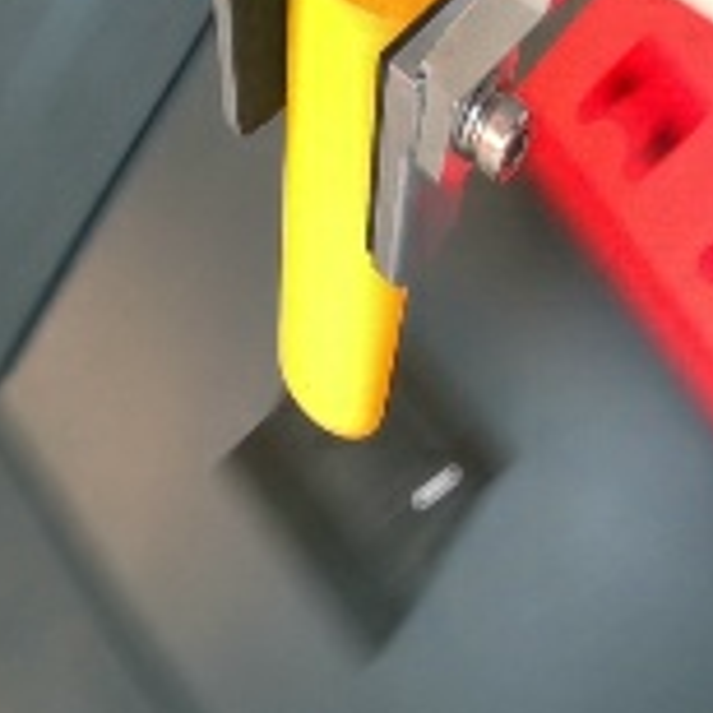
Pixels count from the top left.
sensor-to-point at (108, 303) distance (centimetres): 48
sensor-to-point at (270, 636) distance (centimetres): 45
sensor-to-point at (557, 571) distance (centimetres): 40
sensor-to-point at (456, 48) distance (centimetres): 11
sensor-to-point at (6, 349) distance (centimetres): 50
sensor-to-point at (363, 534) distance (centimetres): 42
